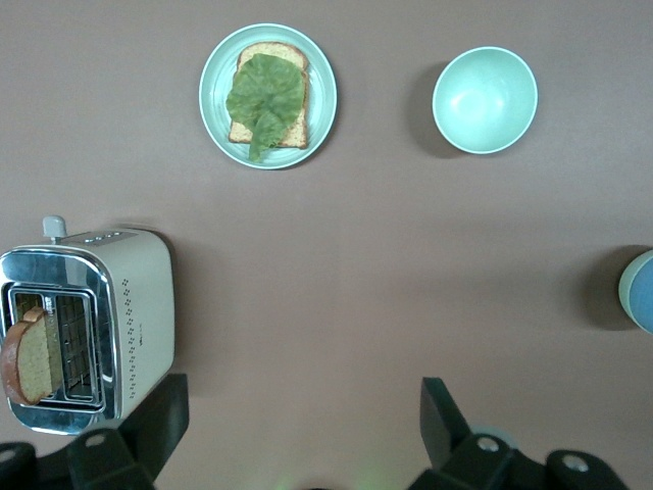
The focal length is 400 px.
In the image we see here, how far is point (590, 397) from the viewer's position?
0.639 m

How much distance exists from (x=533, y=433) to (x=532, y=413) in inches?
1.43

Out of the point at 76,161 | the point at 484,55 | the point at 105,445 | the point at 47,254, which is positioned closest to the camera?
the point at 105,445

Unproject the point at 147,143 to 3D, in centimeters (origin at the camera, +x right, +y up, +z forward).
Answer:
(-28.3, 16.5, 61.1)

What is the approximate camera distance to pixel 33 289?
46.6 centimetres

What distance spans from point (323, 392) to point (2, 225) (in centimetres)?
60.4

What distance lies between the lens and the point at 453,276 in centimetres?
61.8

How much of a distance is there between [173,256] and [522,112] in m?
0.562

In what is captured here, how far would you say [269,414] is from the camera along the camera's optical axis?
0.685 m

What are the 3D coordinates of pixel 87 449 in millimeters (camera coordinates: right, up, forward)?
(-62, -52, 101)

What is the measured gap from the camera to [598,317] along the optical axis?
2.017 feet

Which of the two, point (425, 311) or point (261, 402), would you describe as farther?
point (261, 402)

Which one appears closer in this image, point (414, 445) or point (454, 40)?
point (454, 40)

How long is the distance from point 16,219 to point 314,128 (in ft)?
1.691

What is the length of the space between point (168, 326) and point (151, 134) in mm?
300

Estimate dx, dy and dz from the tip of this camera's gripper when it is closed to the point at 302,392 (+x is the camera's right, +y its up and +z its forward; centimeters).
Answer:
(-3.6, -18.1, 50.8)

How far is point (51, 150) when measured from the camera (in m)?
0.622

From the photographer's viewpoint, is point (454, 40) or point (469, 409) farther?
point (469, 409)

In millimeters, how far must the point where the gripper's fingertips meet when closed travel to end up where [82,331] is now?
461

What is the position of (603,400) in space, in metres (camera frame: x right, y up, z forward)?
(0.446, -0.246, 0.638)

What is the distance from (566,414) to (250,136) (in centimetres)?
67.4

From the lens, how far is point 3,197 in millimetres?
641

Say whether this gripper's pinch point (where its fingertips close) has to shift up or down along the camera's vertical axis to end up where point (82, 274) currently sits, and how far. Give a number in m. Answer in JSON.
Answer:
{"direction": "up", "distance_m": 0.033}

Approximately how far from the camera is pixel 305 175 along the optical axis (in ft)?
1.984

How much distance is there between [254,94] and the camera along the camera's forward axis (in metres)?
0.559

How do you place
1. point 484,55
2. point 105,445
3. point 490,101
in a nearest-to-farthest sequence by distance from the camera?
point 105,445 < point 484,55 < point 490,101

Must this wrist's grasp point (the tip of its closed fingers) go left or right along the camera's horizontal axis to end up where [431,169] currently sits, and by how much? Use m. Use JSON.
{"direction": "right", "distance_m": 0.162}
